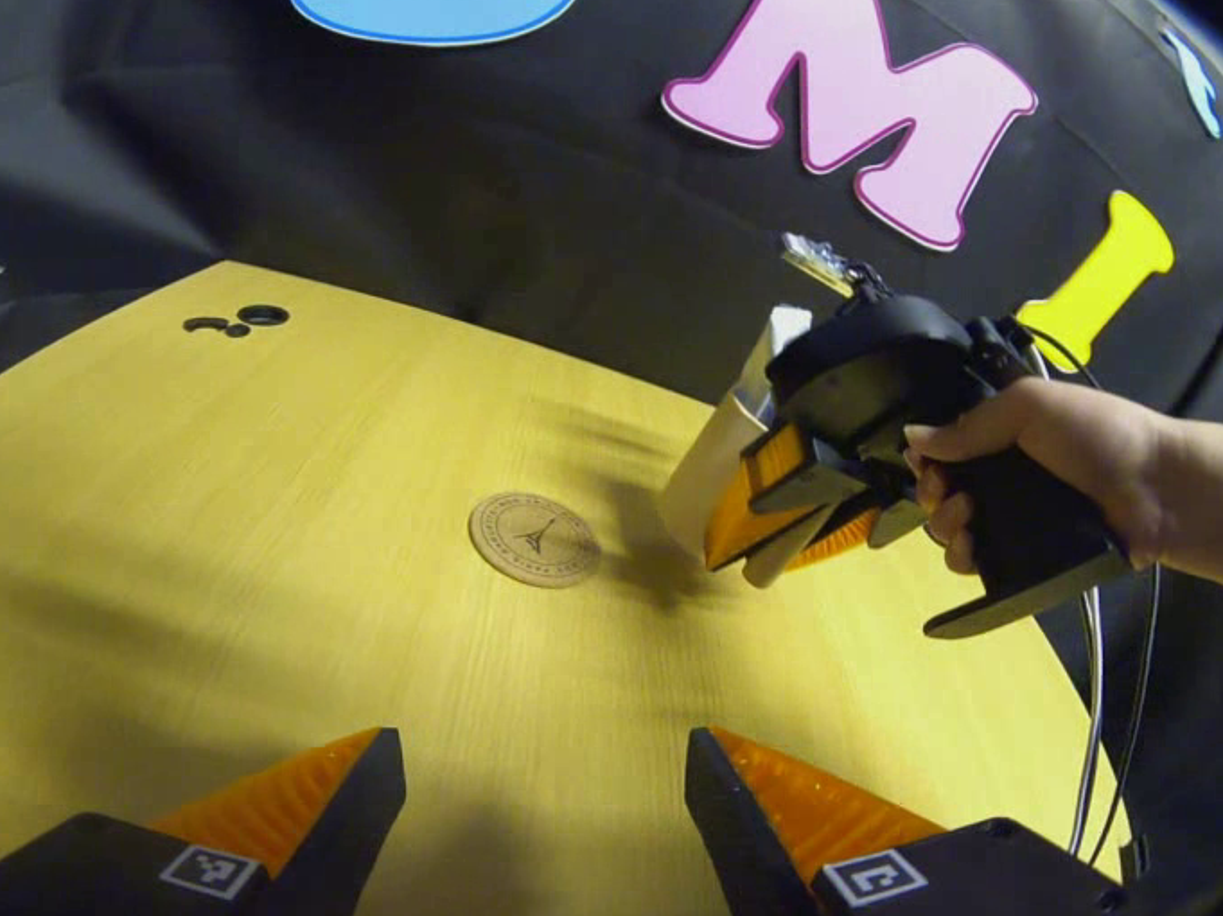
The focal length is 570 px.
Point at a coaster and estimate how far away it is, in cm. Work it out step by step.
Position in the image: (534, 539)
Opposite edges: (469, 514), (599, 566)
Size in pixels = √((599 - 469)² + (566 - 514)²) = 140 px
Actual size ≈ 9.6 cm
Distance from the camera = focal length · actual size / size in pixels = 570 · 9.6 / 140 = 39.1 cm
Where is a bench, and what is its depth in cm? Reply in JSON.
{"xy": [162, 546], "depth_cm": 26.7}
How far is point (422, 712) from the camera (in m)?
0.255
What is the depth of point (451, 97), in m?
0.392
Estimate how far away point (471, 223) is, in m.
0.500
